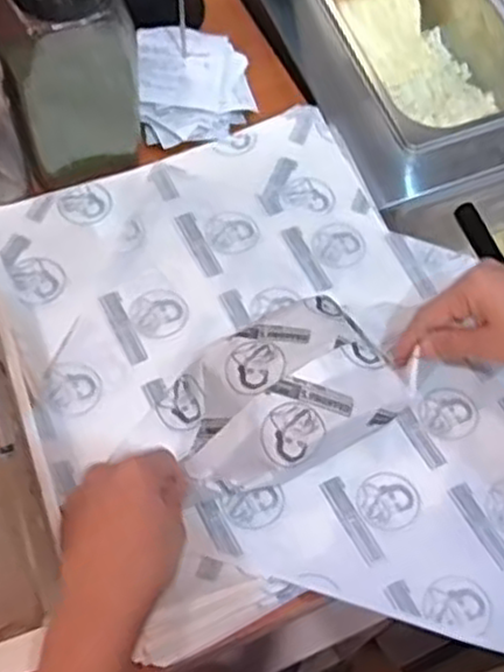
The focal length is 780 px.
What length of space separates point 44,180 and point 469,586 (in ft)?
1.46

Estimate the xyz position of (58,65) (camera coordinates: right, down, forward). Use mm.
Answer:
(-143, -198, 593)

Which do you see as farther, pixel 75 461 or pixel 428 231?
pixel 428 231

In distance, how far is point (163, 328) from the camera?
57.5 cm

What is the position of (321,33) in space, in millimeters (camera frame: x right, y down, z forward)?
(64, -277, 740)

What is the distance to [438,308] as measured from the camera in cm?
51.8

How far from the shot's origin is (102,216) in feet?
2.04

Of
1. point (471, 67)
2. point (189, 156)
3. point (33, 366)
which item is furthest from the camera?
point (471, 67)

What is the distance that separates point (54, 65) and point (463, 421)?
396 mm

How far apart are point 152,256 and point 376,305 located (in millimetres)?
176

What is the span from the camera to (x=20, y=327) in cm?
56.5

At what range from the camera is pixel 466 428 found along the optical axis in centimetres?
54.5

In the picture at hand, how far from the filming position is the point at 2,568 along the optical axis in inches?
17.58

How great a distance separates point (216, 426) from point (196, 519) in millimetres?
64

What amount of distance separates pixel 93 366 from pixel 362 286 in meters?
0.21

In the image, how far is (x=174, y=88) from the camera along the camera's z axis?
2.164 feet

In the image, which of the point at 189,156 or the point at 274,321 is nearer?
the point at 274,321

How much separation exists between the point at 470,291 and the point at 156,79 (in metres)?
0.33

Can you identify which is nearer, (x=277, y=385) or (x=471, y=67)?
(x=277, y=385)

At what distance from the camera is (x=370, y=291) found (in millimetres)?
602

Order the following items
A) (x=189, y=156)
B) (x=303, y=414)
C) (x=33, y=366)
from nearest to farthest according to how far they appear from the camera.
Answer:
1. (x=303, y=414)
2. (x=33, y=366)
3. (x=189, y=156)

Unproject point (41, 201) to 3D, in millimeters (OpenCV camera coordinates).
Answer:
(-166, -105, 625)

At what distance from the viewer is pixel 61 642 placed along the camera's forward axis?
1.233 ft
